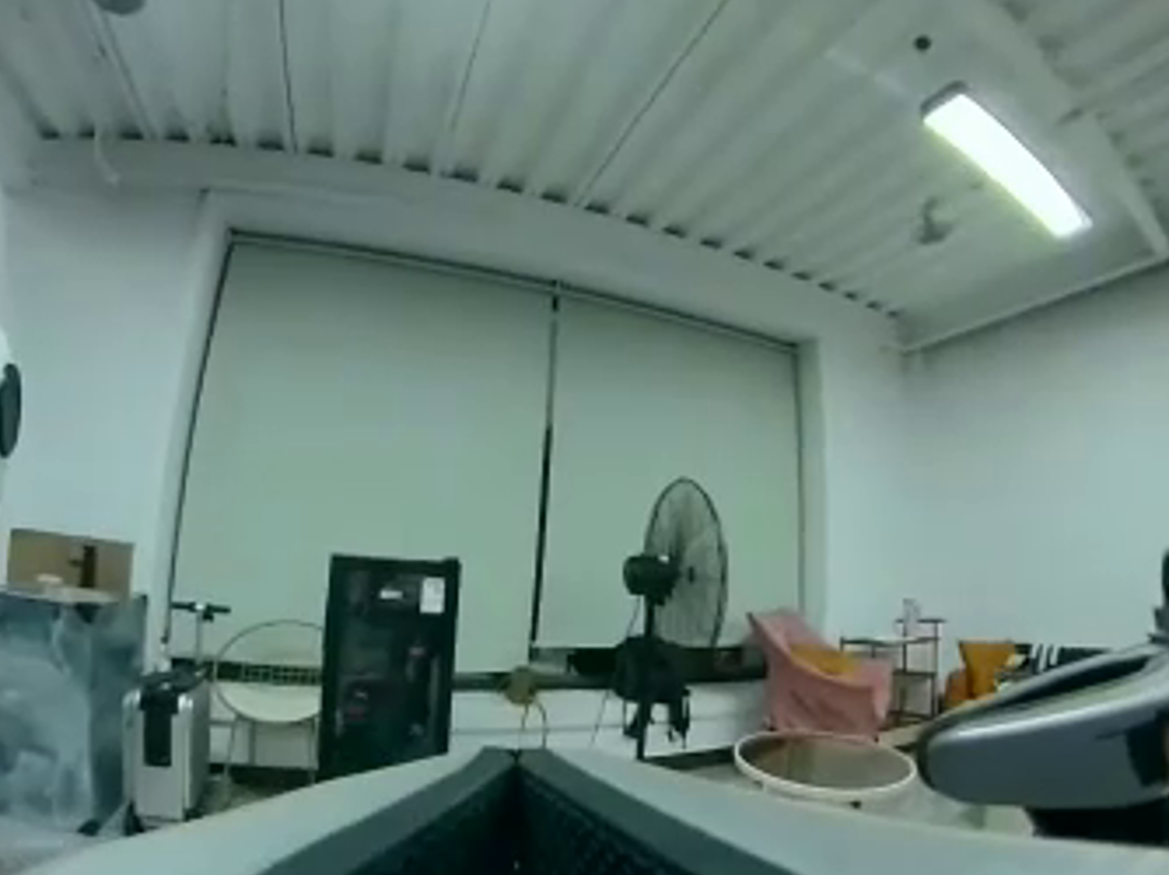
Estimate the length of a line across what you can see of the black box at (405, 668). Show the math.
True size ≈ 38.4 cm
Edges: (325, 665), (454, 671)
Size in the image = √((454 - 325)² + (671 - 665)²) = 129 px
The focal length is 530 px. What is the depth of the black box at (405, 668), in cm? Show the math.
Depth = focal length × true size / size in the image = 530 × 38.4 / 129 = 157.8 cm
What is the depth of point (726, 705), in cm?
268.9
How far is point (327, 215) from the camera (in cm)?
241.1
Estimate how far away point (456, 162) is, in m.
2.395
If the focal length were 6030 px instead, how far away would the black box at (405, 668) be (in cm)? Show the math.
Depth = focal length × true size / size in the image = 6030 × 38.4 / 129 = 1795.0 cm
